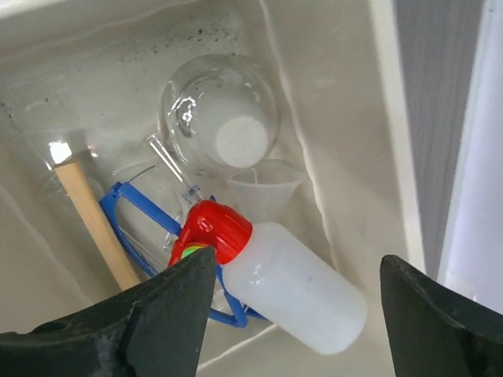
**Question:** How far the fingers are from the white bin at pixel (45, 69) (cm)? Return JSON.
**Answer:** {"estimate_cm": 20.6}

